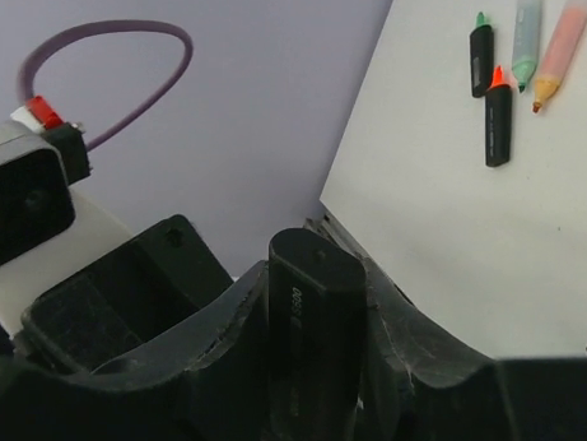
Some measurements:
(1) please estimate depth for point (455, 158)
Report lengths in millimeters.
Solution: 501 mm.
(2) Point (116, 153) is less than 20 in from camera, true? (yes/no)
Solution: No.
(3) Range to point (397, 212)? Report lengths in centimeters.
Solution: 58.7 cm.
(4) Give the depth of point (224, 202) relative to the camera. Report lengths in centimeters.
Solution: 82.6 cm.
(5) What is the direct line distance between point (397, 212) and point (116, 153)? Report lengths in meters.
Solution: 0.434 m.
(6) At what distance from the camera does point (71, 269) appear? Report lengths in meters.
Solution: 0.207 m.
